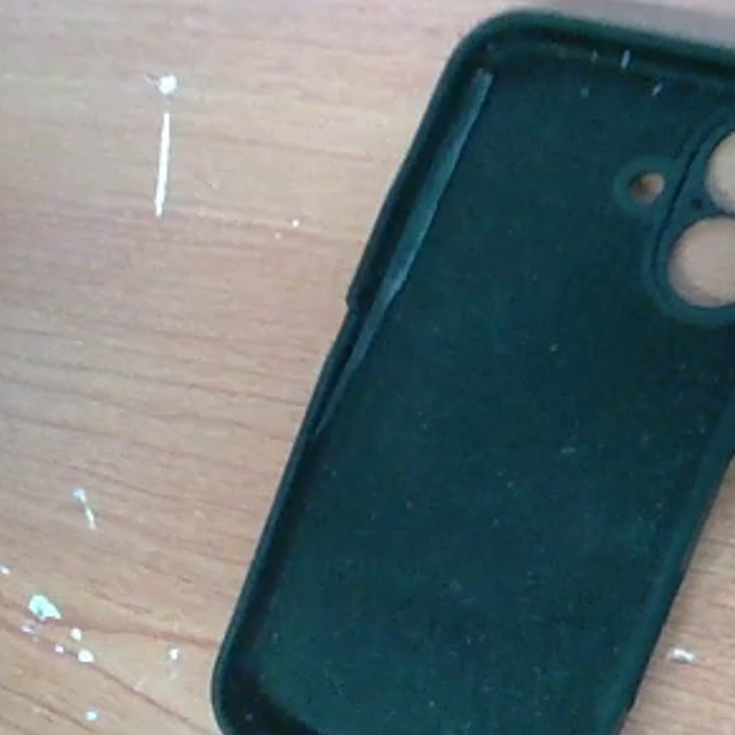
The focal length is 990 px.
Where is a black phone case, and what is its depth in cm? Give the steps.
Position in the image: (524, 425)
Endpoints: (331, 355), (708, 508)
Apparent size = sqrt((708 - 331)^2 + (508 - 355)^2) = 407 px
Actual size ≈ 7.6 cm
Distance = focal length * actual size / apparent size = 990 * 7.6 / 407 = 18.5 cm
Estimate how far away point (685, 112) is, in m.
0.177
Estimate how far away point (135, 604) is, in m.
0.216
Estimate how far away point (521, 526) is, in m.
0.179
